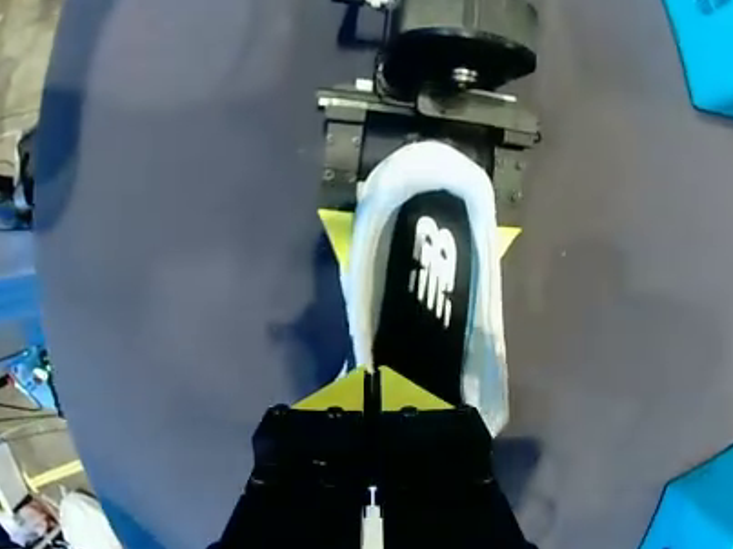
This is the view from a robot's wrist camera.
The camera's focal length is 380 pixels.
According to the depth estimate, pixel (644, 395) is 10.8 inches from the camera.
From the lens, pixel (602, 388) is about 10.8 inches away.
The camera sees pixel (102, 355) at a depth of 10.9 inches.
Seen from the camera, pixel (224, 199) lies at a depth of 10.2 inches.
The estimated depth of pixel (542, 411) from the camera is 10.9 inches.
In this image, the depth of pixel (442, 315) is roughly 8.6 inches.
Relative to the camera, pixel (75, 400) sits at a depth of 11.2 inches.
